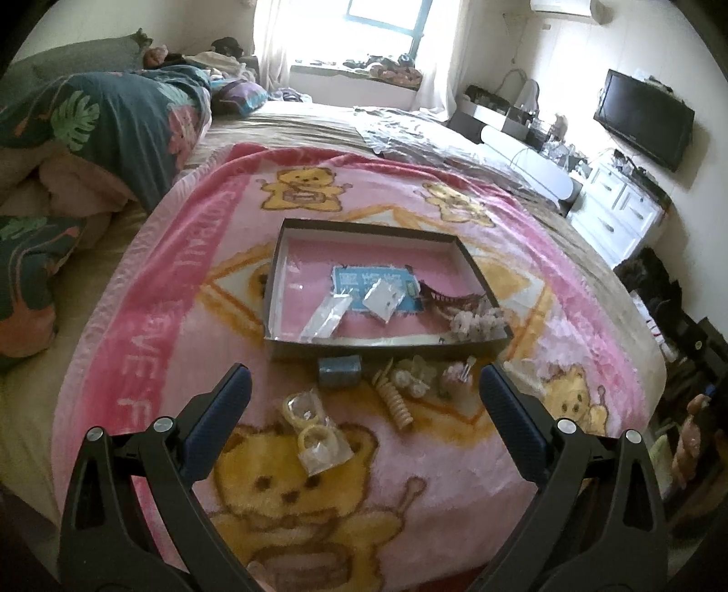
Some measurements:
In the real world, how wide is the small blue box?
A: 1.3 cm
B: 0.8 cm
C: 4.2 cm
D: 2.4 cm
C

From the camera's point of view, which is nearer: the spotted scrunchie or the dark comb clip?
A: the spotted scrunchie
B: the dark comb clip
A

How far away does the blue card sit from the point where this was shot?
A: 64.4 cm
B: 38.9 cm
B

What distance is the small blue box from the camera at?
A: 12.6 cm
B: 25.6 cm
B

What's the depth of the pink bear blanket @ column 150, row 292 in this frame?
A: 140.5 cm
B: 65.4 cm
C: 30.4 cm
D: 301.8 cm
C

